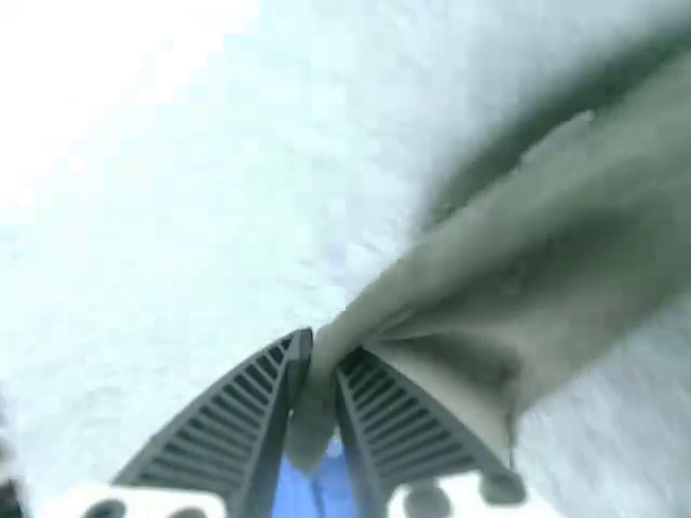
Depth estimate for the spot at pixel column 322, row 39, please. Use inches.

15.1in.

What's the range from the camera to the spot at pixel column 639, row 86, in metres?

0.288m.

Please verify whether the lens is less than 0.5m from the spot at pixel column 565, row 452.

Yep.

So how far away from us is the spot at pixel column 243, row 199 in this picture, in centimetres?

40.2cm.

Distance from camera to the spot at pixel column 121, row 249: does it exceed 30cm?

Yep.

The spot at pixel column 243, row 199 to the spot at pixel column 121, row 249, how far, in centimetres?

14.0cm.

